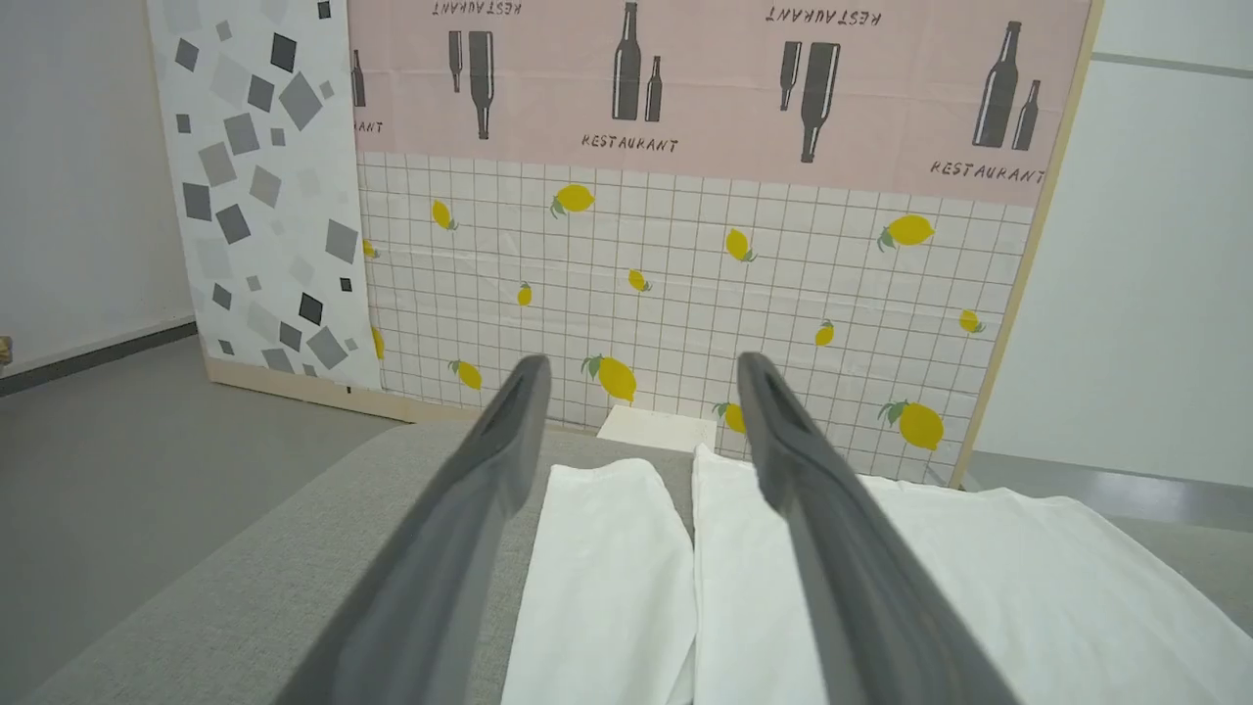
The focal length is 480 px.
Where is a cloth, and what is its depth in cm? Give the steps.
Location: (607, 613)
Edge pixels: (526, 581), (692, 581)
Apparent span = 692 − 526 = 166 px
Physical span ≈ 10.5 cm
Depth = focal length × physical span ÷ apparent span = 480 × 10.5 ÷ 166 = 30.4 cm
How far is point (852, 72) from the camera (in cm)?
77.7
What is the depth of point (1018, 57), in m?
0.721
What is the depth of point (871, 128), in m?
0.794
